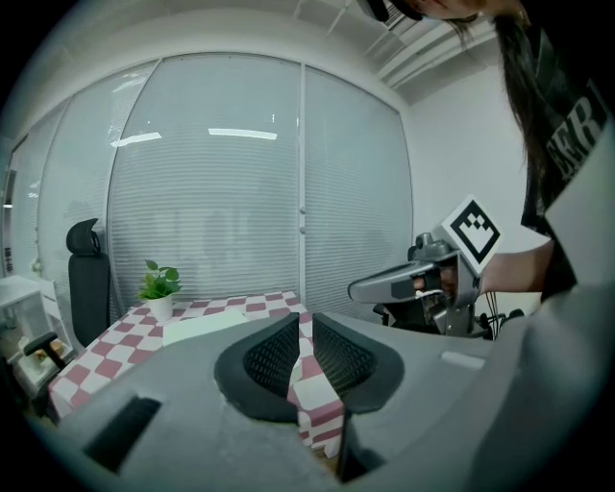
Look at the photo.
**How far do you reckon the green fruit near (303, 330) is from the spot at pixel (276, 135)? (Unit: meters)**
Not in the image.

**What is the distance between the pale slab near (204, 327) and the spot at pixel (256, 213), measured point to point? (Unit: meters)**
0.539 m.

